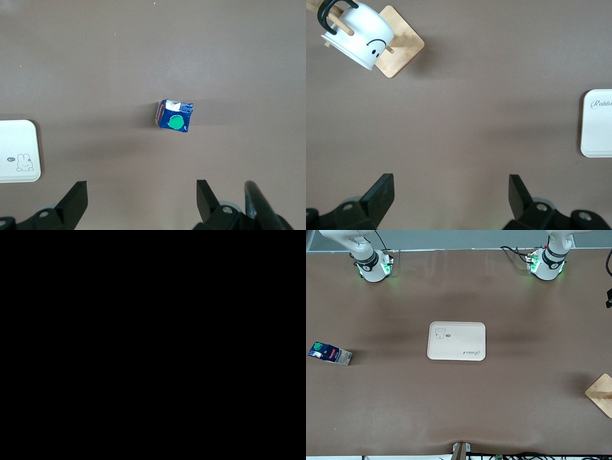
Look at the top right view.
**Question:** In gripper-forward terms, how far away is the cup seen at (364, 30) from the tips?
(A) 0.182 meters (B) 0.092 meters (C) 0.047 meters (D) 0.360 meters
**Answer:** (A)

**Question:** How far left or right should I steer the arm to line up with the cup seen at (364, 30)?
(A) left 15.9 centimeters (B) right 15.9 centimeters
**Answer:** (A)

